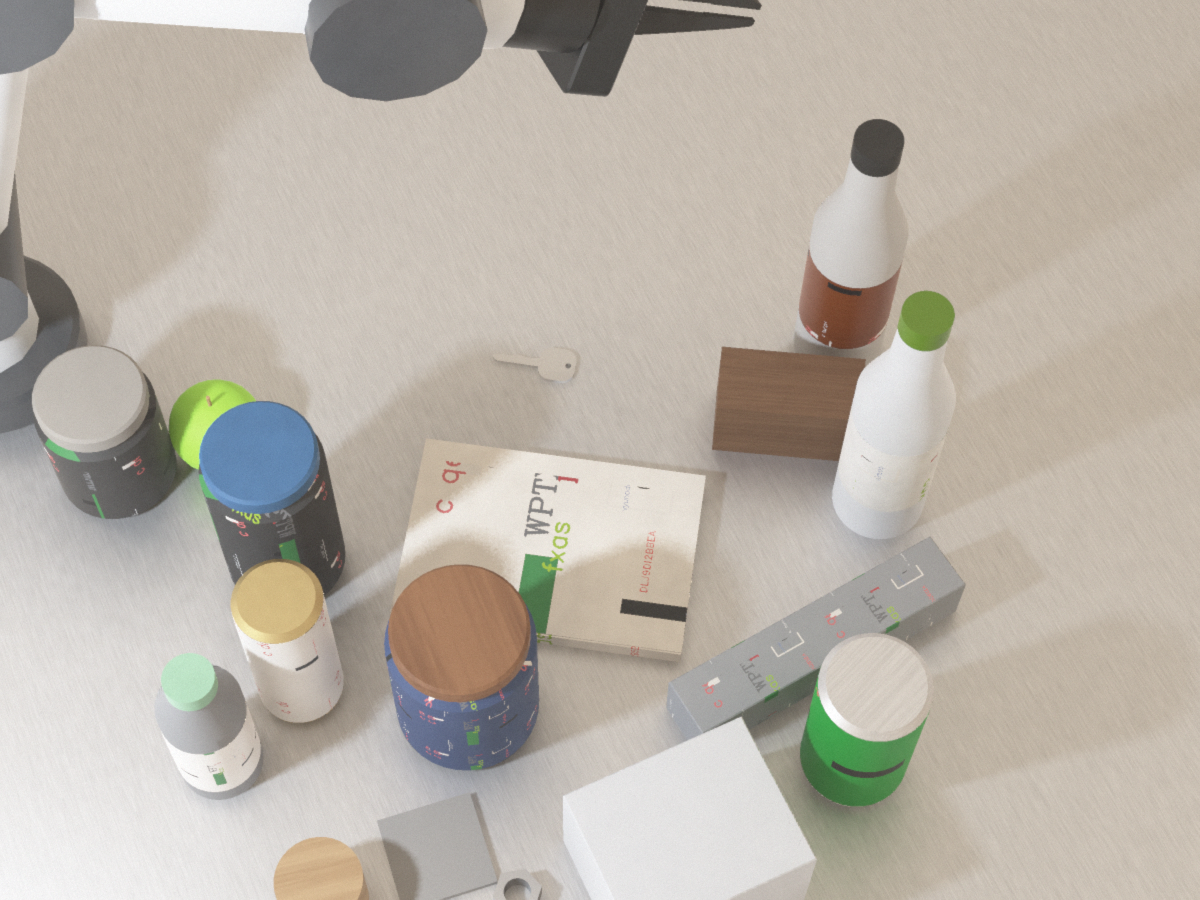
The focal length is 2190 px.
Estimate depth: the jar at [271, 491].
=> 1.26 m.
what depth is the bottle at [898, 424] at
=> 1.29 m.
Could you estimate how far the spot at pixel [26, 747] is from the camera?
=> 1.35 m.
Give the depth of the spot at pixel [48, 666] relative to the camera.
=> 1.37 m.
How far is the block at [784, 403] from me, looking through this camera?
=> 1.40 m.
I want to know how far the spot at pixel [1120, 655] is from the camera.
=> 1.39 m.
